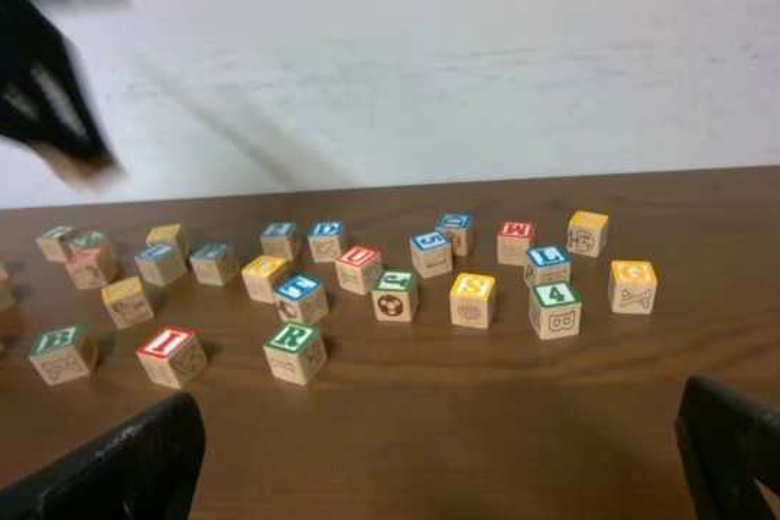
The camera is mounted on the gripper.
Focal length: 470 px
> If the gripper were moved to the right, would it end up farther from the block at (x=172, y=358)? Answer yes or no.
yes
> If the cube at (x=64, y=353) marks the destination, how far should the block at (x=172, y=358) travel left/right, up/down and forward/back as the camera sees it?
3.6 in to the left, 0.0 in up and 0.7 in forward
